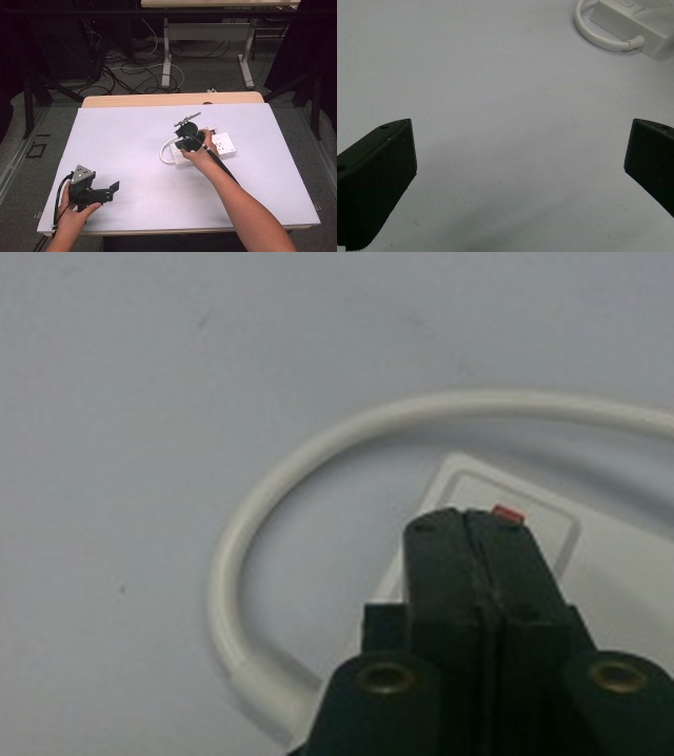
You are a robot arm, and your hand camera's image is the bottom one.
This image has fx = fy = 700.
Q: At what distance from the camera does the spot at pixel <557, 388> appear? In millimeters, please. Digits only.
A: 179
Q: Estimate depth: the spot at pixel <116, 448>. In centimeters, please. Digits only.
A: 19.1
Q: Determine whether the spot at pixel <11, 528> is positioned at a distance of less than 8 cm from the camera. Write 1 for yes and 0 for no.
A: 0
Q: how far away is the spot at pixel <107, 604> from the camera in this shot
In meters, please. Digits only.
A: 0.175
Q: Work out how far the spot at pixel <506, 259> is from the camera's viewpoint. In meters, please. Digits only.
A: 0.197
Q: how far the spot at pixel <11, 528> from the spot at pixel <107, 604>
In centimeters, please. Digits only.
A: 3.5
